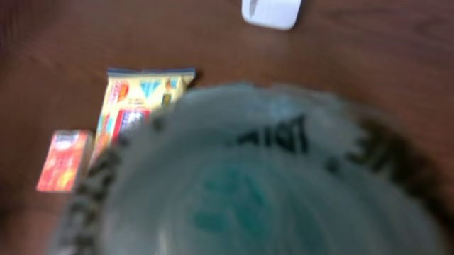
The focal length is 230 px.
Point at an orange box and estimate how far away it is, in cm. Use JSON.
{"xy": [72, 144], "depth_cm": 29.7}
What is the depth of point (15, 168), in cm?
31.5
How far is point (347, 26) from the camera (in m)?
0.377
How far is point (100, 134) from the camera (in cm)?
29.7
